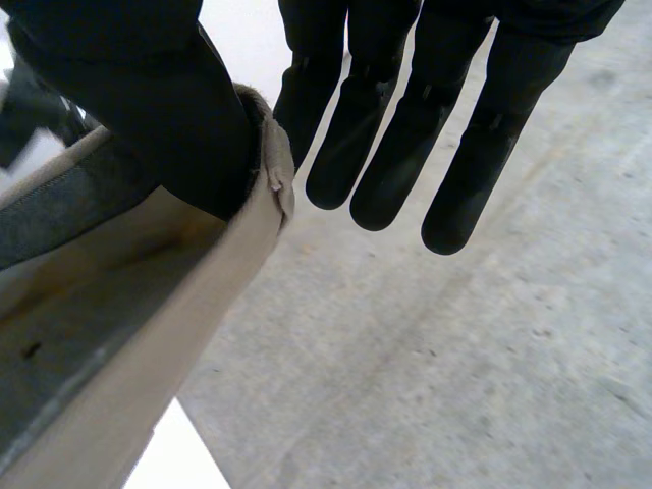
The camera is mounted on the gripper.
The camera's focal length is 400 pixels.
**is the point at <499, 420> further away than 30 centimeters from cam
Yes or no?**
Yes.

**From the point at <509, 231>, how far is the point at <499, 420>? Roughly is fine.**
32 centimeters

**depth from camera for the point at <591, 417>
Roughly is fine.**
Approximately 58 centimeters.

